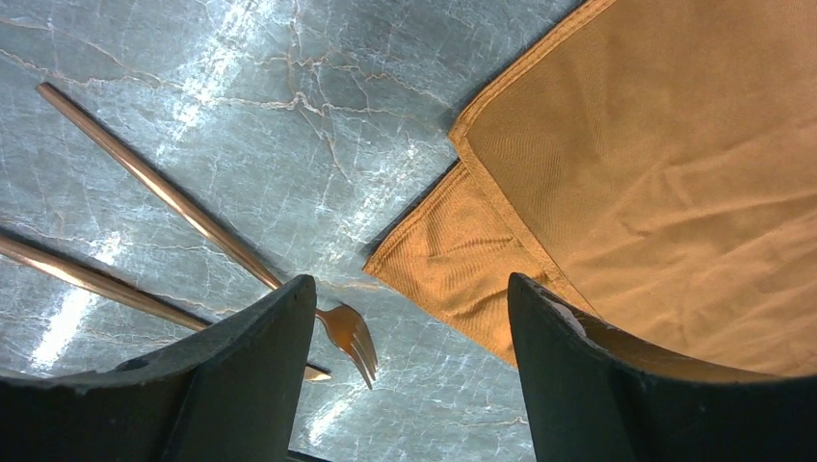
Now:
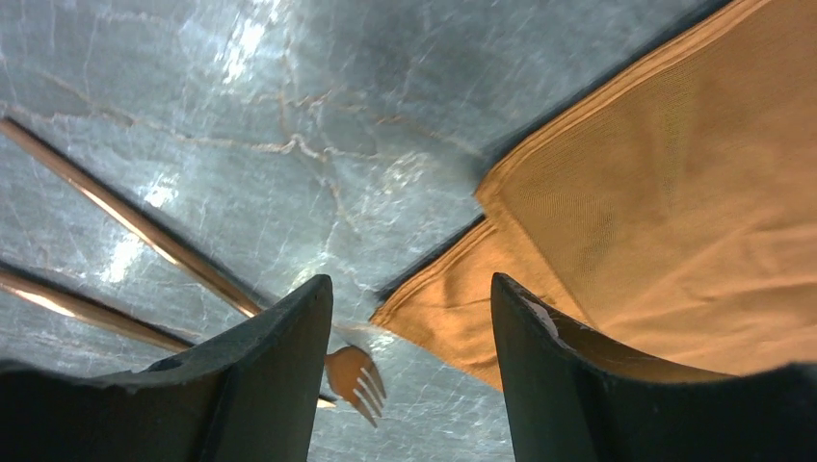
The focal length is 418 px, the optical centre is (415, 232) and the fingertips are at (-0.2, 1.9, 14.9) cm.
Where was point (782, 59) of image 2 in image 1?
[660, 19]
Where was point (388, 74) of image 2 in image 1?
[374, 37]
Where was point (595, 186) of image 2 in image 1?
[541, 129]
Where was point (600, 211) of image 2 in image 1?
[548, 152]
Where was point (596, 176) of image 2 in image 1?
[541, 120]
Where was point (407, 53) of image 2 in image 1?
[388, 19]
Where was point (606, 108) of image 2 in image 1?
[542, 61]
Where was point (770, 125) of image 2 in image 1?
[663, 72]
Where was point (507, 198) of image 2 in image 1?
[473, 143]
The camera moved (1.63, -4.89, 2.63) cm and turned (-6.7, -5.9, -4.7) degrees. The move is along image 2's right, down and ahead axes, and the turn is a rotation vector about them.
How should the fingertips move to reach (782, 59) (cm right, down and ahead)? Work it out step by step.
Same point in image 1: (660, 19)
Lens distortion: small
Without the rotation = (660, 19) rotated by (6.7, 5.9, 4.7) degrees = (765, -40)
Disparity in y = -40 - 59 = -99 px
Pixels from centre = -40 - 232 = -272 px
Depth = (focal length * move down - pixels from centre * move ahead) / disparity = (418 * (-4.89) - (-272) * 2.63) / (-99) = (-2044.02 - (-715.36)) / (-99) = -1328.66 / (-99) = 13.4 cm
Right of the camera: about 11.9 cm
Down from the camera: about -5.6 cm
Offset = (right, down, depth) - fingertips = (11.9, -5.6, 13.4) - (-0.2, 1.9, 14.9) = (12.1, -7.5, -1.5) cm
Would the fingertips close on that exact spot? no
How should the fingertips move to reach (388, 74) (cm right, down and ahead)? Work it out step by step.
Same point in image 1: (374, 37)
Lens distortion: small
Without the rotation = (374, 37) rotated by (6.7, 5.9, 4.7) degrees = (435, -27)
Disparity in y = -27 - 74 = -101 px
Pixels from centre = -27 - 232 = -259 px
Depth = (focal length * move down - pixels from centre * move ahead) / disparity = (418 * (-4.89) - (-259) * 2.63) / (-101) = (-2044.02 - (-681.17)) / (-101) = -1362.85 / (-101) = 13.5 cm
Right of the camera = (x - centre x) * depth / focal length = (388 - 415) * 13.5 / 418 = -0.9 cm
Down from the camera = (y - centre y) * depth / focal length = (74 - 232) * 13.5 / 418 = -5.1 cm
Offset = (right, down, depth) - fingertips = (-0.9, -5.1, 13.5) - (-0.2, 1.9, 14.9) = (-0.7, -7.0, -1.4) cm
Would the fingertips close on that exact spot? no
